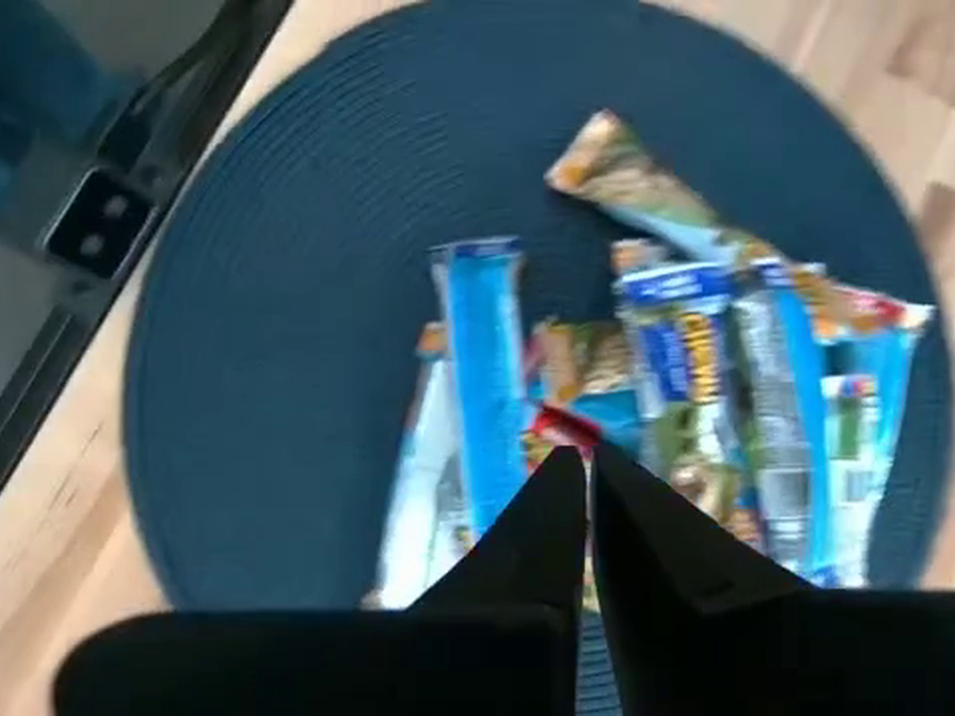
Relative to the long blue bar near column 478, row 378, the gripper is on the right.
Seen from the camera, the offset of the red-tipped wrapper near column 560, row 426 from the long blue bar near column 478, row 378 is 0.03 m to the right, 0.02 m down and 0.00 m back.
